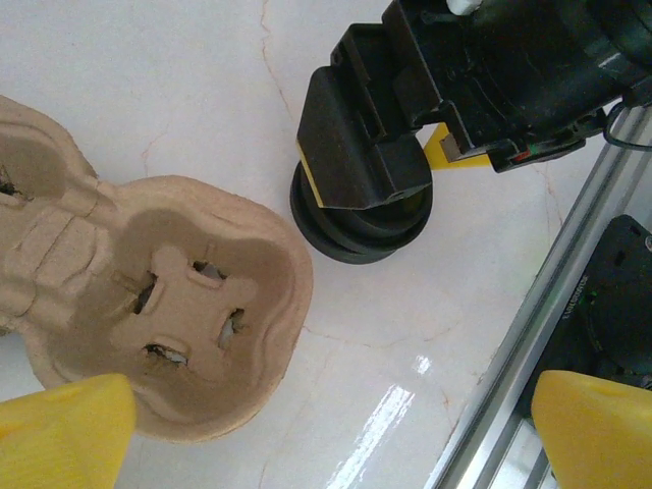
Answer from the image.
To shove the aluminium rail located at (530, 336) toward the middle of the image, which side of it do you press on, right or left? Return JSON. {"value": "right"}
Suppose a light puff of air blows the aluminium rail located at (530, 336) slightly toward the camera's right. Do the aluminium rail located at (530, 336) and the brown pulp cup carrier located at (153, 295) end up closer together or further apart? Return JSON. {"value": "further apart"}
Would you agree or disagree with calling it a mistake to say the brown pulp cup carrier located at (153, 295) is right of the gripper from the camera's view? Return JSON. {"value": "agree"}
